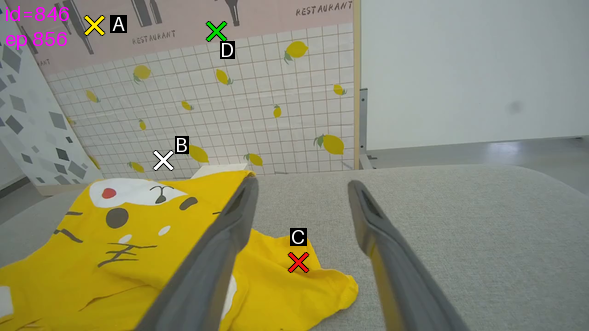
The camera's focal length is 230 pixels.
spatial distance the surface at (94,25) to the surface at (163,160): 22.1 inches
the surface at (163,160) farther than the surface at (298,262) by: 32.0 inches
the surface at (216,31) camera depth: 29.5 inches
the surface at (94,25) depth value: 30.4 inches
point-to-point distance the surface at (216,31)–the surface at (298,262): 31.4 inches
